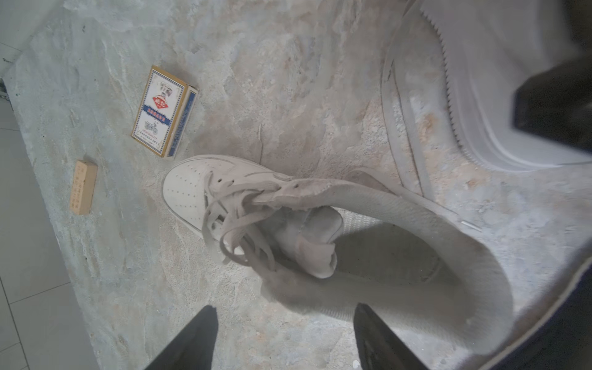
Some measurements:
Is the robot's tool lined up with the shoe @ (202, 181), allowing 3.8 cm of error? No.
whats the distance to the wooden block @ (85, 170) from the gripper fingers
(in centimetres) 35.7
Compute the depth of the shoe @ (202, 181) in camera coordinates. (in centimetres) 19.3
